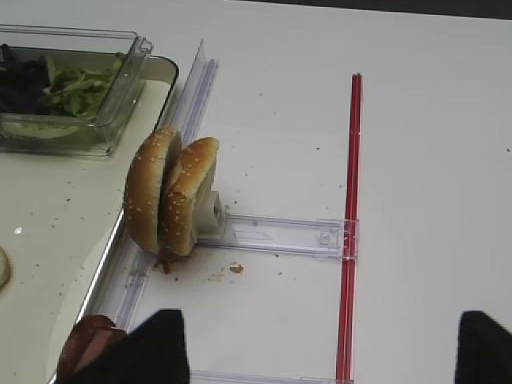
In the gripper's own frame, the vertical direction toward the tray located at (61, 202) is down.
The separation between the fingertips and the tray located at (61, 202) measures 381 millimeters.
